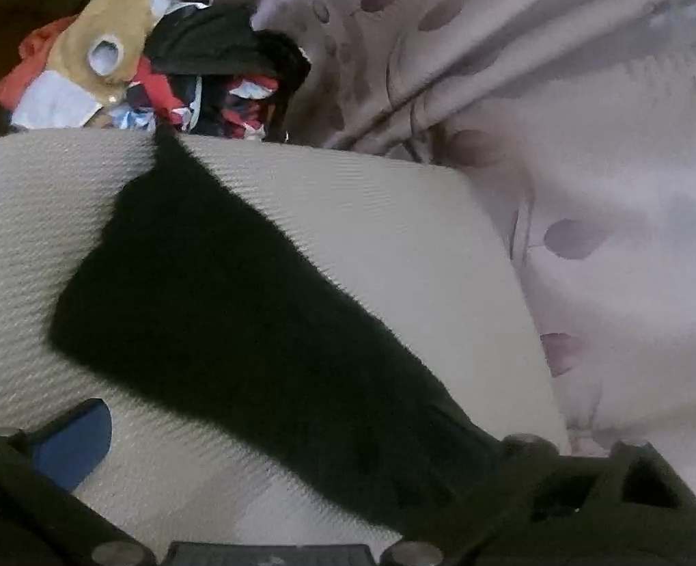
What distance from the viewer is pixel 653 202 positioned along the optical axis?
0.504m

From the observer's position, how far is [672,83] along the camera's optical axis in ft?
1.335

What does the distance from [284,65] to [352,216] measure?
44.8cm

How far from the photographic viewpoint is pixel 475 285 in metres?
0.500

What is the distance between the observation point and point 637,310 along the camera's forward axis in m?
0.549

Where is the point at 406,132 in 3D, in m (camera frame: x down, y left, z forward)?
(-0.177, -0.072, 0.585)

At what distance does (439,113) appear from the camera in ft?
1.832

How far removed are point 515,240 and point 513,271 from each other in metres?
0.039

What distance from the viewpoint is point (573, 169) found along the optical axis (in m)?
0.529

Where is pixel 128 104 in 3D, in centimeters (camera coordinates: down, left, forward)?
(-23.7, 28.3, 59.5)

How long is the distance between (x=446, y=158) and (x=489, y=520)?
22.39 inches

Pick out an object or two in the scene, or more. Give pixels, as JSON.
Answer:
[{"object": "black garment", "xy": [248, 335]}]

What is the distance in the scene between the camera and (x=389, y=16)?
57.2cm

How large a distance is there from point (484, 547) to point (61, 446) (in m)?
0.093

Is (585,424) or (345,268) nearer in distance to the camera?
(345,268)

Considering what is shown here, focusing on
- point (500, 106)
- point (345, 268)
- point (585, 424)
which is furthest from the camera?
point (585, 424)

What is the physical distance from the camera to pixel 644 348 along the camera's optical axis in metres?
0.549

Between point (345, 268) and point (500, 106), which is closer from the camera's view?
point (345, 268)
